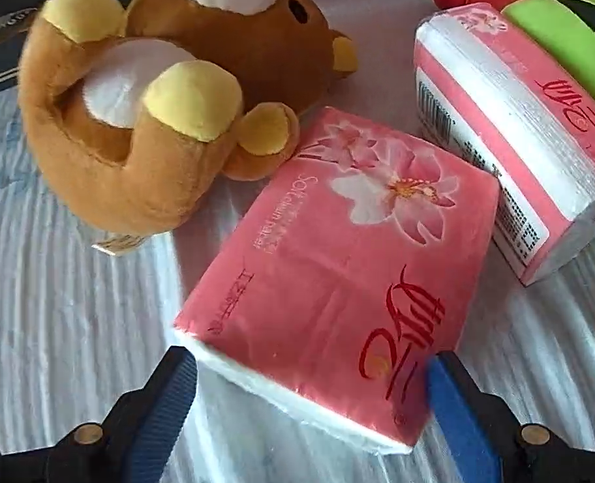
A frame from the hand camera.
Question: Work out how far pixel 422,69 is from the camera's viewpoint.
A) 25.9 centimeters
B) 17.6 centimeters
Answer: B) 17.6 centimeters

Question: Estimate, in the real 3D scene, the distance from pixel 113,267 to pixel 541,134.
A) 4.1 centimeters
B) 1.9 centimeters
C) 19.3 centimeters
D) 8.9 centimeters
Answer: C) 19.3 centimeters

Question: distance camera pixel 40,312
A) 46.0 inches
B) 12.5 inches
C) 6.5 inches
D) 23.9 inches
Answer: C) 6.5 inches

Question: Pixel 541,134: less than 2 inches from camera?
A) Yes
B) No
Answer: B) No

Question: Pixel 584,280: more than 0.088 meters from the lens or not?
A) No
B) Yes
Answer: B) Yes

